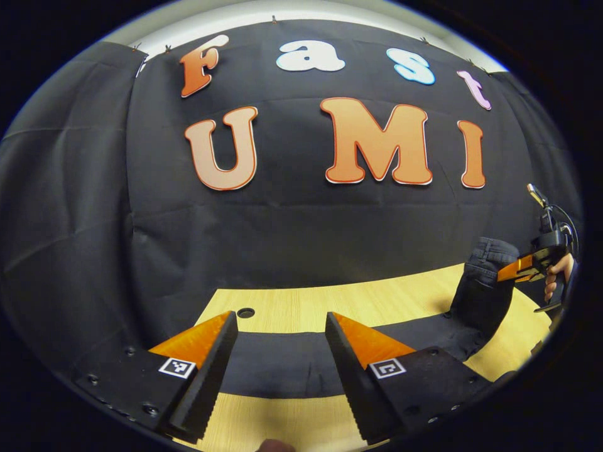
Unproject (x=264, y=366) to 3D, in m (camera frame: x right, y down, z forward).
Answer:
(-0.069, 0.343, 0.325)

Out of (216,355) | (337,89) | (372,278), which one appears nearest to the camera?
(216,355)

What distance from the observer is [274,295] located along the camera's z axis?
2.123 feet

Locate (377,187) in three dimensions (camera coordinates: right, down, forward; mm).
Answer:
(240, -137, 588)

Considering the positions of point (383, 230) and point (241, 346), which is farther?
point (383, 230)

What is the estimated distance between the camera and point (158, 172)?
568 millimetres

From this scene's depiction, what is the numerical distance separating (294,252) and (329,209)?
0.197 m

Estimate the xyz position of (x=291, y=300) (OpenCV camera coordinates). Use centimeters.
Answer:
(-2.8, 27.6, 61.5)

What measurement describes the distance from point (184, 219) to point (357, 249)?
62.0 centimetres

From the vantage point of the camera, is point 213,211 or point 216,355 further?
point 213,211

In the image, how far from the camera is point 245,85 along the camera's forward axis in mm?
490

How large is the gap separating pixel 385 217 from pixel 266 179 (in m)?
0.401

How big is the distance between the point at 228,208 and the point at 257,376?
555 millimetres

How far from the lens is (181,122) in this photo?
52.5cm

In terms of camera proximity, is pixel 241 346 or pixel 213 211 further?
pixel 213 211

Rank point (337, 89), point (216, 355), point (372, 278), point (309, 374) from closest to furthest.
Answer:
1. point (216, 355)
2. point (309, 374)
3. point (337, 89)
4. point (372, 278)

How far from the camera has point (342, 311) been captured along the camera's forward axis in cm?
54.0

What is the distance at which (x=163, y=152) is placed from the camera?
55.0 cm

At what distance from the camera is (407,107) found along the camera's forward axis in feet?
1.558

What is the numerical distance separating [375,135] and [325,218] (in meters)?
0.339

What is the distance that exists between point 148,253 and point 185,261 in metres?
0.170

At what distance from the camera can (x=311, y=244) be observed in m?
0.654

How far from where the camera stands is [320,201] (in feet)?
1.991
